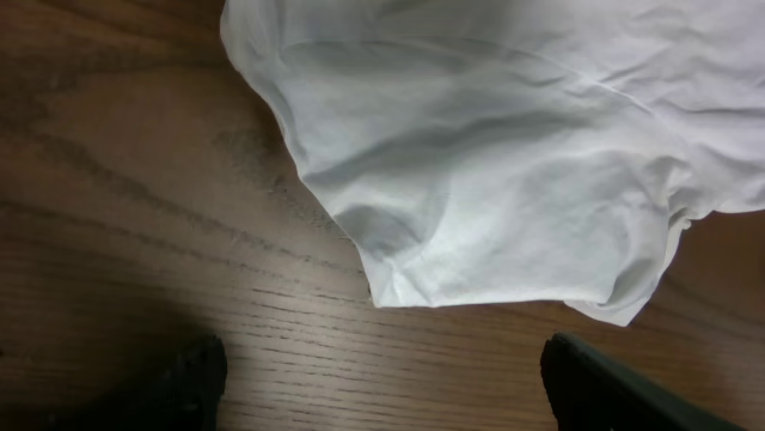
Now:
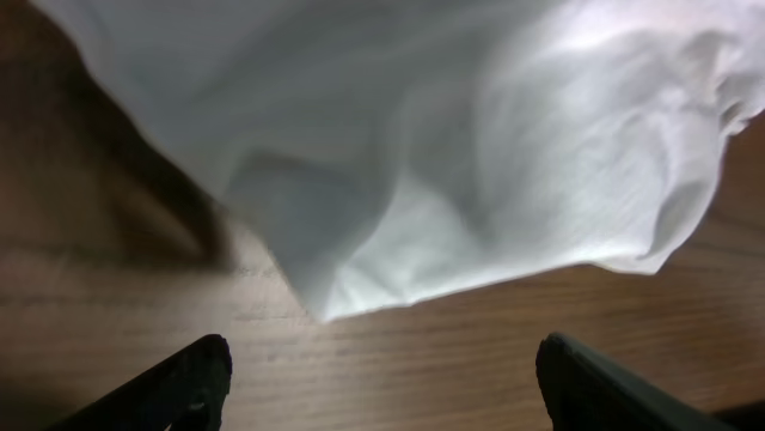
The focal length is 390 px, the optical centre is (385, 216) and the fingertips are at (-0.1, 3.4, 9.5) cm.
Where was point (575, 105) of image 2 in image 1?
[562, 194]
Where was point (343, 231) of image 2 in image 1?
[400, 251]
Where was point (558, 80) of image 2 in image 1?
[553, 176]
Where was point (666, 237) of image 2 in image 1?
[621, 294]
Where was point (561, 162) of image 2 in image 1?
[547, 229]
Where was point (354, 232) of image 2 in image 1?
[407, 252]
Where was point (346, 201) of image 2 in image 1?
[405, 233]
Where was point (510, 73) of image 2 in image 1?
[521, 169]
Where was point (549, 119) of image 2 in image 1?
[542, 200]
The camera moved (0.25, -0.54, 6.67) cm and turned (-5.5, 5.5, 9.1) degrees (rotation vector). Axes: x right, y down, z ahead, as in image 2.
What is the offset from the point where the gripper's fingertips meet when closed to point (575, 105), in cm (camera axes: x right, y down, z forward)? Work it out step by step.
In image 1: (562, 194)
Lens distortion: small
With the camera's turn undone = (562, 194) rotated by (5.5, -5.5, -9.1) degrees = (512, 134)
Shift in x = 512 - 575 = -63 px
Pixels from centre = 512 - 385 = 127 px
Depth = (focal length * move right - pixels from centre * move ahead) / shift = (390 * 0.25 - 127 * 6.67) / (-63) = (97.5 - 847.09) / (-63) = -749.59 / (-63) = 11.9 cm
Right of the camera = (x - centre x) * depth / focal length = (575 - 385) * 11.9 / 390 = 5.8 cm
Down from the camera = (y - centre y) * depth / focal length = (105 - 216) * 11.9 / 390 = -3.4 cm
From the fingertips = (right, down, depth) - fingertips = (5.8, -3.4, 11.9) - (-0.1, 3.4, 9.5) = (5.9, -6.8, 2.4) cm
Would closing now pinch that exact spot? no
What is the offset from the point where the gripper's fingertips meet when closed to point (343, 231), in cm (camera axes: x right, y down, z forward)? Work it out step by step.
In image 1: (400, 251)
Lens distortion: small
With the camera's turn undone = (400, 251) rotated by (5.5, -5.5, -9.1) degrees = (365, 214)
Shift in x = 365 - 343 = 22 px
Pixels from centre = 365 - 385 = -20 px
Depth = (focal length * move right - pixels from centre * move ahead) / shift = (390 * 0.25 - (-20) * 6.67) / 22 = (97.5 - (-133.4)) / 22 = 230.9 / 22 = 10.5 cm
Right of the camera = (x - centre x) * depth / focal length = (343 - 385) * 10.5 / 390 = -1.1 cm
Down from the camera = (y - centre y) * depth / focal length = (231 - 216) * 10.5 / 390 = 0.4 cm
From the fingertips = (right, down, depth) - fingertips = (-1.1, 0.4, 10.5) - (-0.1, 3.4, 9.5) = (-1.0, -3.0, 1.0) cm
Would closing now pinch that exact spot? no
